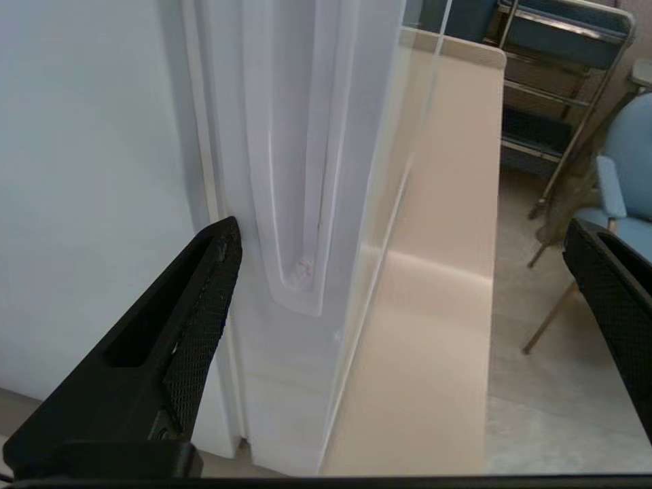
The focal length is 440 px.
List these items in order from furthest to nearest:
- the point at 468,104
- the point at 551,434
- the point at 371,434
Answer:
the point at 551,434 > the point at 468,104 > the point at 371,434

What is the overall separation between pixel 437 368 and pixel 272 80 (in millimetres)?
296

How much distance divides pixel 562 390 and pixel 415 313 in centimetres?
127.4

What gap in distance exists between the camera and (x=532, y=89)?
191.4cm

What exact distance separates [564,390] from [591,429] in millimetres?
133

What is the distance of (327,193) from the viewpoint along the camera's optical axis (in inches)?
4.23

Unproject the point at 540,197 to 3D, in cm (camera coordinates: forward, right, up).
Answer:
(207.3, 105.4, 23.4)

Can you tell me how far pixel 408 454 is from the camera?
0.289 m

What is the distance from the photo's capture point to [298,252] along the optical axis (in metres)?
0.126

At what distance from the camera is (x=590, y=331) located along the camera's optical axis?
1538mm

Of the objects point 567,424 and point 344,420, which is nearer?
point 344,420

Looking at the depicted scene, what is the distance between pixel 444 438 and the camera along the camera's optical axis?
0.299m

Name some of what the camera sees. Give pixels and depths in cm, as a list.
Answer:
- door (312, 169): 10.5 cm
- recessed handle (291, 204): 11.3 cm

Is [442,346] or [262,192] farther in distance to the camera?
[442,346]

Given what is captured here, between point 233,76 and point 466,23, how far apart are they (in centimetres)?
179.2

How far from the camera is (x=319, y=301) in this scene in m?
0.134

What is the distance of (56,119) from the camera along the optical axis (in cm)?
12.0

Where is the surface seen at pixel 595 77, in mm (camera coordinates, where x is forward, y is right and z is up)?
(1800, 1168, 724)
